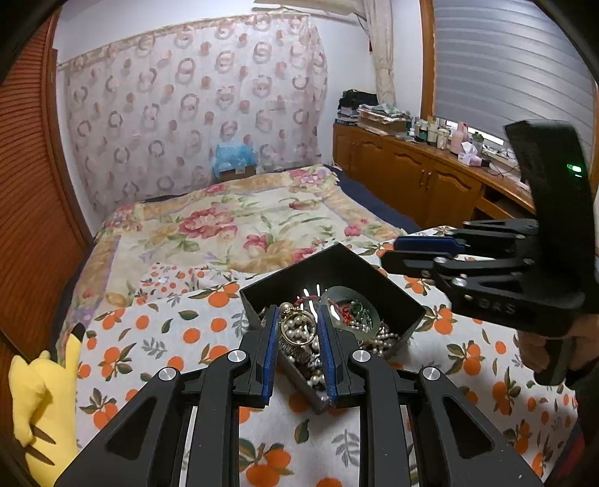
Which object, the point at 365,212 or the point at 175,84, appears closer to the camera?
the point at 365,212

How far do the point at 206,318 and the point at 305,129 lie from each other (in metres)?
2.020

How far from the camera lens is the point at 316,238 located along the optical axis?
84.1 cm

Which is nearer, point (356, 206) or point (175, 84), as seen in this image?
point (356, 206)

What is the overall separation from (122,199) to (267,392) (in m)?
2.182

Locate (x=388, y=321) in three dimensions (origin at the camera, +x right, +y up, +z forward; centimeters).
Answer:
(9.7, -7.2, 23.0)

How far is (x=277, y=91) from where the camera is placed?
5.215ft

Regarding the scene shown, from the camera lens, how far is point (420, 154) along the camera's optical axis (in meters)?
1.237

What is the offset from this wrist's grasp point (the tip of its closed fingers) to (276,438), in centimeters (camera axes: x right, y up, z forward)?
(-1.9, -12.2, 2.0)

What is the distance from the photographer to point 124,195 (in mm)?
1517

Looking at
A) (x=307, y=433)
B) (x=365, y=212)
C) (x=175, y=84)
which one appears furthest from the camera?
(x=175, y=84)

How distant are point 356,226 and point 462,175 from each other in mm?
776

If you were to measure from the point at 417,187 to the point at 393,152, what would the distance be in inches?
12.78

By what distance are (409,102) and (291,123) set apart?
3.531ft

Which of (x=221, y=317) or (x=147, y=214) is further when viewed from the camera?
(x=147, y=214)

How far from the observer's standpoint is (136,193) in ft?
5.159

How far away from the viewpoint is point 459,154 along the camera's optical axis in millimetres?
1029

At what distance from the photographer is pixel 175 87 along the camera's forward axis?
4.055ft

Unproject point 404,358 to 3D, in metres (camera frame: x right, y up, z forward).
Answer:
(0.110, -0.108, 0.206)

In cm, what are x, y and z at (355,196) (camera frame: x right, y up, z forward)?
(28.9, 30.3, 114.6)

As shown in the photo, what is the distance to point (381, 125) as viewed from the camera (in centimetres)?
146.5

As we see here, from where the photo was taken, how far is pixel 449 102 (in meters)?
1.212

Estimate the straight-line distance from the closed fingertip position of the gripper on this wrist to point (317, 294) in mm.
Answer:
123

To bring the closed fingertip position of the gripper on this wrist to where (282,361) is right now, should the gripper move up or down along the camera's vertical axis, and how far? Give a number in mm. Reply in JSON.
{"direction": "down", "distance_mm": 54}

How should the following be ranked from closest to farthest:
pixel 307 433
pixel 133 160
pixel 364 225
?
pixel 307 433 < pixel 364 225 < pixel 133 160

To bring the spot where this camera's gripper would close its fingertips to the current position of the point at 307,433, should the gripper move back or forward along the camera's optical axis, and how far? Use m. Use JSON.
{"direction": "forward", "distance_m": 0.024}

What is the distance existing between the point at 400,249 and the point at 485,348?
18.9 cm
